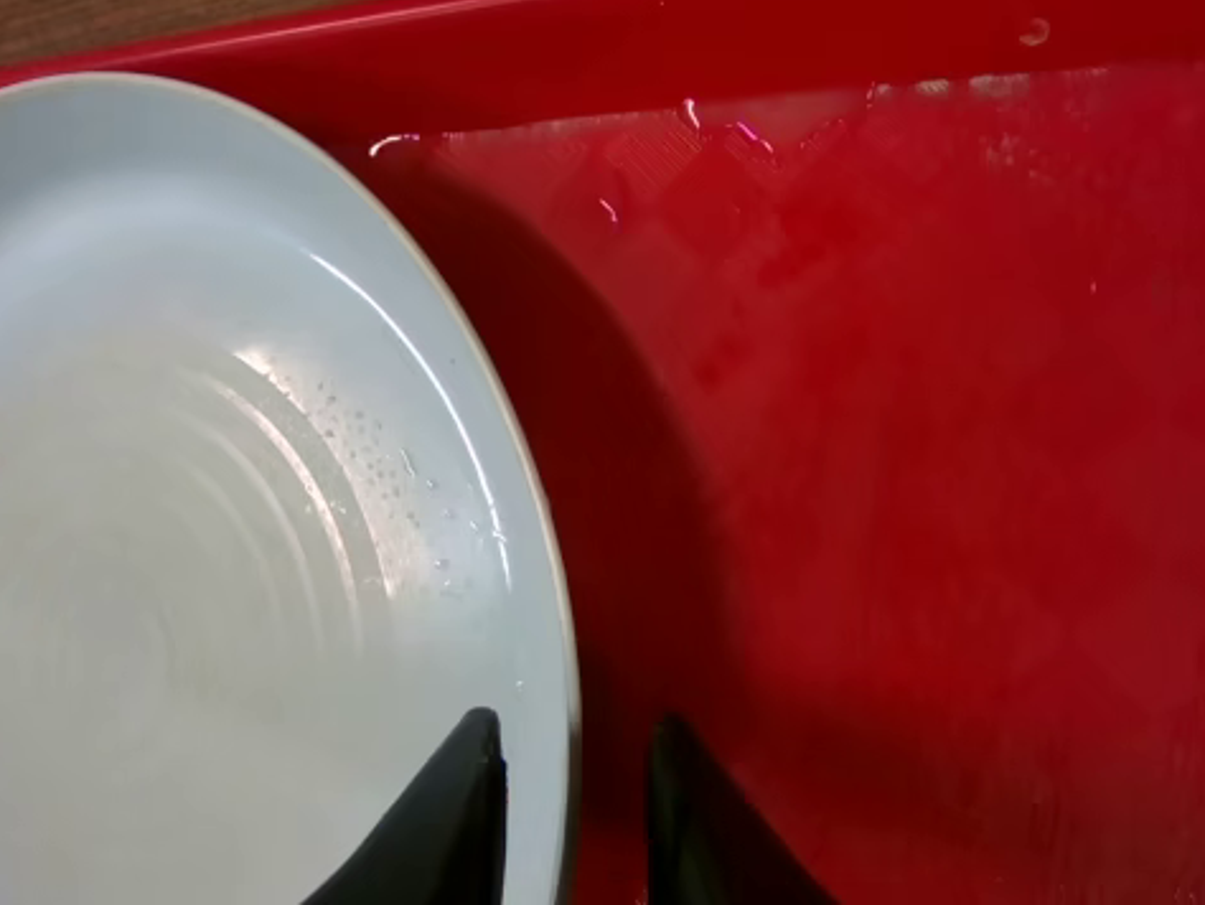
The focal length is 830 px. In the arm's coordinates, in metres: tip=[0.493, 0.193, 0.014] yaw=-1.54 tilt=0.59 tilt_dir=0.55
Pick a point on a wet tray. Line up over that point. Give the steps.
Wet tray: at (1041, 448)
Where the gripper would land: (590, 732)
Gap right in the image: about 0.052 m
Gap up in the image: about 0.034 m
Image right, in the arm's axes = (cos(yaw), sin(yaw)) = (cos(-1.54), sin(-1.54)) = (0.031, -1.000)
Image up, in the arm's axes = (-sin(yaw), cos(yaw)) = (1.000, 0.031)
Move = gap right * image right + gap up * image up = 0.052 * (0.031, -1.000) + 0.034 * (1.000, 0.031) = (0.036, -0.051) m
Target = tip + move = (0.493, 0.193) + (0.036, -0.051) = (0.529, 0.142) m
Length of the move = sqrt(0.036^2 + (-0.051)^2) = 0.062 m
Lined up already (within 0.02 m)? 0.062 >= 0.02, so no
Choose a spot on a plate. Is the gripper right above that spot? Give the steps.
Plate: at (153, 502)
Where the gripper would land: (590, 732)
Gap right in the image: about -0.078 m
Gap up in the image: about 0.027 m
Image right, in the arm's axes = (cos(yaw), sin(yaw)) = (cos(-1.54), sin(-1.54)) = (0.031, -1.000)
Image up, in the arm's axes = (-sin(yaw), cos(yaw)) = (1.000, 0.031)
Move = gap right * image right + gap up * image up = -0.078 * (0.031, -1.000) + 0.027 * (1.000, 0.031) = (0.025, 0.079) m
Target = tip + move = (0.493, 0.193) + (0.025, 0.079) = (0.518, 0.272) m
Length of the move = sqrt(0.025^2 + 0.079^2) = 0.083 m
Lined up (within 0.02 m)? 0.083 >= 0.02, so no
